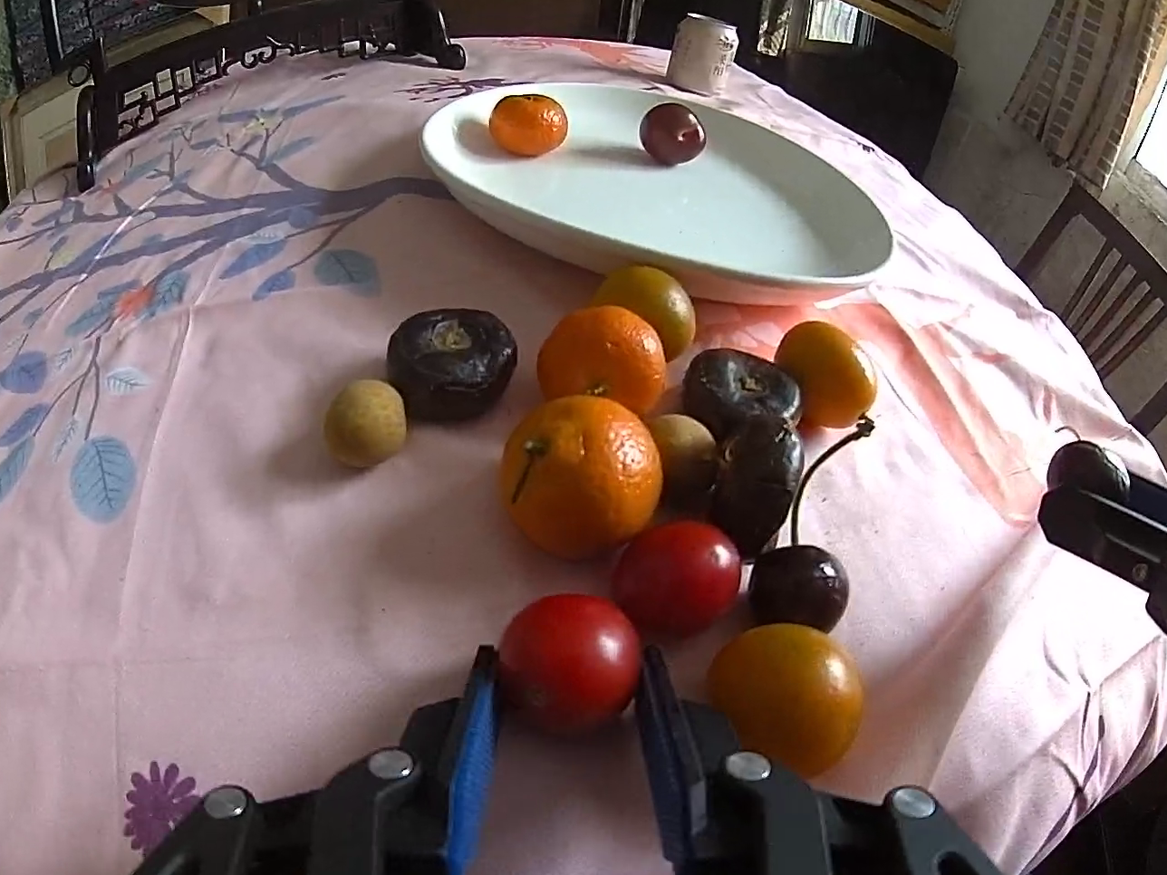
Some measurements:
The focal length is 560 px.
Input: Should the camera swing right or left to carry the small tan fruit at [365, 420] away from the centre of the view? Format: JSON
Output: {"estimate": "right"}
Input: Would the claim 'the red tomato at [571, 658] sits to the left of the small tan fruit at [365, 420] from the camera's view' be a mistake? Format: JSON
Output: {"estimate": "yes"}
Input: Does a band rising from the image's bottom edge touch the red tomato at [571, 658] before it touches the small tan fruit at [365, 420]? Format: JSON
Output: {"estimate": "yes"}
